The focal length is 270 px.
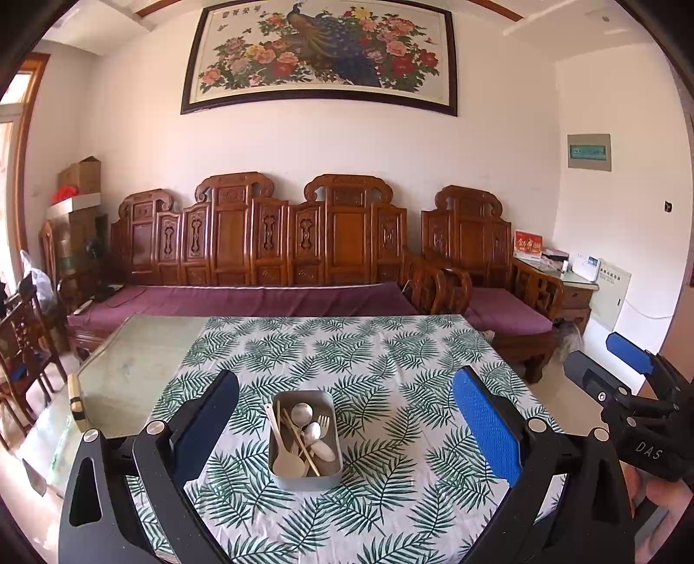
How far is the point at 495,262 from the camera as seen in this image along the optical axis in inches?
63.72

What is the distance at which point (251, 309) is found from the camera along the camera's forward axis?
1204 mm

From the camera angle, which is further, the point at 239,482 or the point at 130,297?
the point at 130,297

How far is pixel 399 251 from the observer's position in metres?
1.571

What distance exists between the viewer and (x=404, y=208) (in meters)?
1.532

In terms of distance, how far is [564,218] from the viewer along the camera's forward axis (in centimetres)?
156.7

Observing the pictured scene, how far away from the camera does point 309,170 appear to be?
4.798 ft

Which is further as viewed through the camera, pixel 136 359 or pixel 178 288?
pixel 178 288

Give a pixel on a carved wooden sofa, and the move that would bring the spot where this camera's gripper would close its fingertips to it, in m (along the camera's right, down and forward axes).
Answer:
(269,252), offset (-0.453, -0.288, 1.378)

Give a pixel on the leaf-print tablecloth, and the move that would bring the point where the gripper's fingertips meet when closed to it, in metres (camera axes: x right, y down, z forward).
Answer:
[347,356], offset (0.003, 0.137, 0.610)

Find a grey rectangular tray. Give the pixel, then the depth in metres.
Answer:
[304,482], 0.342 metres

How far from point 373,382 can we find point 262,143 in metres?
1.468

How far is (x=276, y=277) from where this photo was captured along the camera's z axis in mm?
1533

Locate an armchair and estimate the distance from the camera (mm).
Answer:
(477,260), 1612 mm

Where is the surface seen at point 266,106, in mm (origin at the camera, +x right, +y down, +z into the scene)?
(-489, -1152, 1276)

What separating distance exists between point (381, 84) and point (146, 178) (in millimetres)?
1680

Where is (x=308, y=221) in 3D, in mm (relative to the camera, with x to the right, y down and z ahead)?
(-225, -430, 1503)

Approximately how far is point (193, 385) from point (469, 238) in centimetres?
168.2

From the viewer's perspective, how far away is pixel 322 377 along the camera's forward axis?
652 millimetres

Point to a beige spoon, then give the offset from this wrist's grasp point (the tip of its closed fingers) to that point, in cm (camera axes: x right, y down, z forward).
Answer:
[287, 464], offset (-10.1, 25.6, 25.4)

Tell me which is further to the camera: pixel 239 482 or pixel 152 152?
pixel 152 152

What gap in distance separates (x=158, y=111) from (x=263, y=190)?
107.0 centimetres

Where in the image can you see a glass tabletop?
(139,360)
